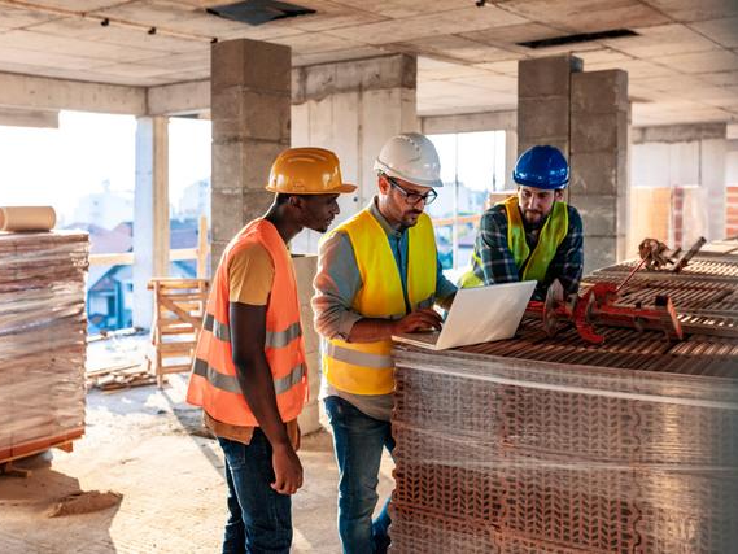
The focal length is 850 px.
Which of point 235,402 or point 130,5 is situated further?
point 130,5

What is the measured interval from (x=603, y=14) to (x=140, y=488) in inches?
254

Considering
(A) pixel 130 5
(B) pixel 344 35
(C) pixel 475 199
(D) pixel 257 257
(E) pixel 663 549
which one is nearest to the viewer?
(E) pixel 663 549

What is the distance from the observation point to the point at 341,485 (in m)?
3.45

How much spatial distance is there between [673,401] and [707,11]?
24.1 ft

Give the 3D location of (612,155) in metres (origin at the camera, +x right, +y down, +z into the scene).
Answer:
(3.34, -1.67, 11.54)

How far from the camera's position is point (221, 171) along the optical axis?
31.4 feet

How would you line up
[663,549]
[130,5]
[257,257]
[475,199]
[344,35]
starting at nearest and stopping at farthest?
1. [663,549]
2. [257,257]
3. [130,5]
4. [344,35]
5. [475,199]

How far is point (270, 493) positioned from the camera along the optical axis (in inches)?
122

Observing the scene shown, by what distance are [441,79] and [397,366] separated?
12.5 metres

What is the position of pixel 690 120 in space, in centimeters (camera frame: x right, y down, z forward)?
(848, -414, 2217)

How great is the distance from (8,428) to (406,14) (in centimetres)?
539

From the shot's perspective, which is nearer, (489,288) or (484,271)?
(489,288)

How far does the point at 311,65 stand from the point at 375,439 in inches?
371

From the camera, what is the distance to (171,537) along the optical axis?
5521 millimetres

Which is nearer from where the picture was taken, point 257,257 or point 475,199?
point 257,257

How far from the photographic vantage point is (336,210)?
3385 millimetres

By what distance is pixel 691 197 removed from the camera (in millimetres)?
20042

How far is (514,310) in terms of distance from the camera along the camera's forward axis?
284 cm

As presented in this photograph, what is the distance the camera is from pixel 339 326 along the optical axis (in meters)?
3.20

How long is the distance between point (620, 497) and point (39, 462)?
236 inches

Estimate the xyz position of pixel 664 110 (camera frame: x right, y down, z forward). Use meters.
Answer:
(6.98, -3.92, 19.85)

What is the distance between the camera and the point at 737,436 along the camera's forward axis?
2.12m
